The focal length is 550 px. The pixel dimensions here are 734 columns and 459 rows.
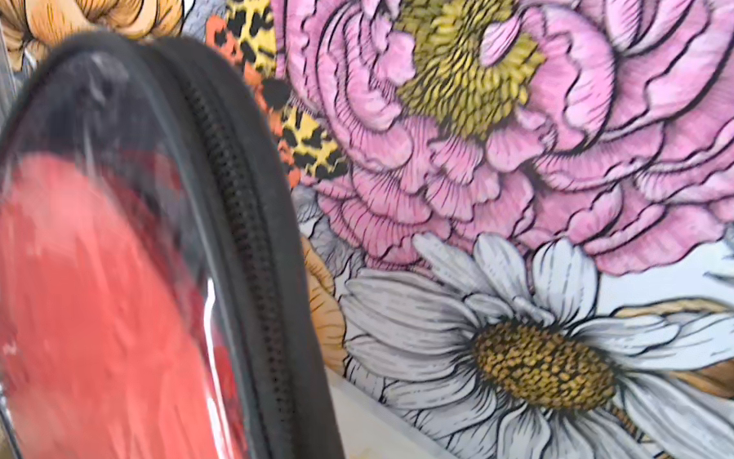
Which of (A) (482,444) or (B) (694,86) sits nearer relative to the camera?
(B) (694,86)

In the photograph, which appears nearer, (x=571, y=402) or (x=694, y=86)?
(x=694, y=86)

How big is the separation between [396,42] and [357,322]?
0.778 ft

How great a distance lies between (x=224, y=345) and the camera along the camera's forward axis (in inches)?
3.14

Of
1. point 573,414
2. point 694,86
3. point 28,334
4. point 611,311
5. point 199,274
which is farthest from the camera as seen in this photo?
point 573,414

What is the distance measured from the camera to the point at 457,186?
0.406m

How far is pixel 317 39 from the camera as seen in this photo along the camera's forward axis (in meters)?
0.403

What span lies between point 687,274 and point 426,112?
0.594 feet

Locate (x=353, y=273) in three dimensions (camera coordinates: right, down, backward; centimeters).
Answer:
(-1.5, 3.8, -49.2)

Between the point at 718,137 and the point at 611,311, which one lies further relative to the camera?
the point at 611,311

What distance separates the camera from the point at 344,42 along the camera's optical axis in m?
0.394

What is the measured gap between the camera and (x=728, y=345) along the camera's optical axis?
1.217ft

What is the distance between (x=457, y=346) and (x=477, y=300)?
51 millimetres

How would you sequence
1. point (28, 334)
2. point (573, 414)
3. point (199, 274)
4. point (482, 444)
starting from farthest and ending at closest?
1. point (482, 444)
2. point (573, 414)
3. point (28, 334)
4. point (199, 274)

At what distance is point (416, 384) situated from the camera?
0.518 meters

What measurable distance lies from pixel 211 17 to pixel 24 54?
0.914 feet

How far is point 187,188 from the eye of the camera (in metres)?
0.082

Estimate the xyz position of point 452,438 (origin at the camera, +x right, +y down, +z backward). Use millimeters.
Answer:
(80, 189, -524)

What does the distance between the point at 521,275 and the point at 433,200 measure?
0.259 feet

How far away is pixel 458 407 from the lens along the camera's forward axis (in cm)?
50.4

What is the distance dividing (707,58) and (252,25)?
0.275 metres

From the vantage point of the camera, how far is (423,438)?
526 mm

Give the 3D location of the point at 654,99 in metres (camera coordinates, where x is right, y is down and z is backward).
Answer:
(0.145, -0.058, -0.332)
